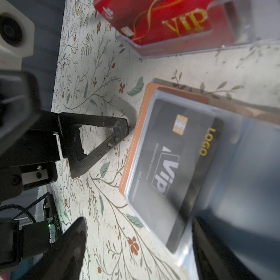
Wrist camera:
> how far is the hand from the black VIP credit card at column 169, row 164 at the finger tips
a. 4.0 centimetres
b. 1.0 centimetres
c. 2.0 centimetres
a
